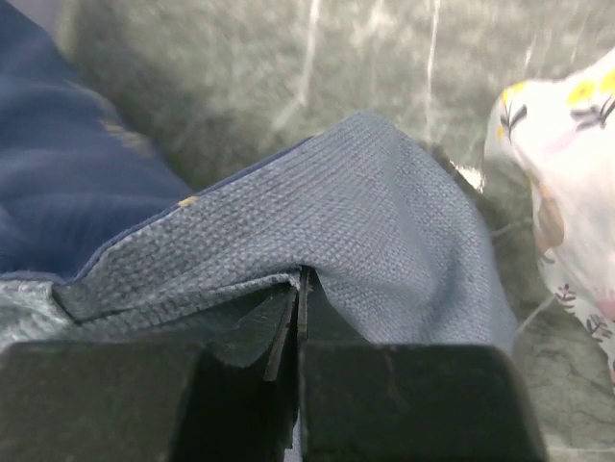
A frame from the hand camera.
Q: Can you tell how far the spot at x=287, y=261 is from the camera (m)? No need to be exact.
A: 0.13 m
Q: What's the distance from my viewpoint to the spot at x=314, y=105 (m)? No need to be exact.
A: 0.33 m
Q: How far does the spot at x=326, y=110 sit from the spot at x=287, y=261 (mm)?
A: 227 mm
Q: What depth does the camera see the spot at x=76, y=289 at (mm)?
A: 110 mm
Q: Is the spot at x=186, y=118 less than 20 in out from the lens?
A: Yes
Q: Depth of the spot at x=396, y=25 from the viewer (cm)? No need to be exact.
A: 29 cm
